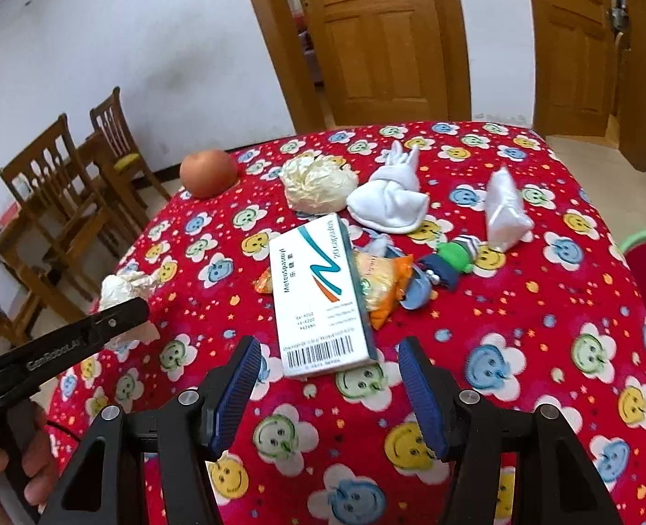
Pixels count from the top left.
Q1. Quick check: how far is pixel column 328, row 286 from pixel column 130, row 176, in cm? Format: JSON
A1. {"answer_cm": 181.0}

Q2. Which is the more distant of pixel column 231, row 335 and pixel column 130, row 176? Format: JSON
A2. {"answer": "pixel column 130, row 176"}

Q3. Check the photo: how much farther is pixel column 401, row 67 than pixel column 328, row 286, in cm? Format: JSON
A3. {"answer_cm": 113.9}

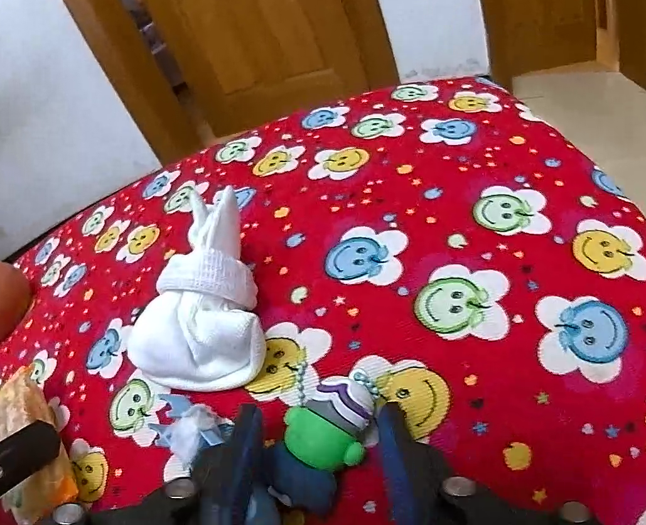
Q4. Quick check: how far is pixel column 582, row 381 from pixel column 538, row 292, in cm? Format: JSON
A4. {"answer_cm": 4.0}

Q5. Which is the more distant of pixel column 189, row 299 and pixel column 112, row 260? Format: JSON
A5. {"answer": "pixel column 112, row 260"}

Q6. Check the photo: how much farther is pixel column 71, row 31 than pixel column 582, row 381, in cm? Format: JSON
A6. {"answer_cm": 88.6}

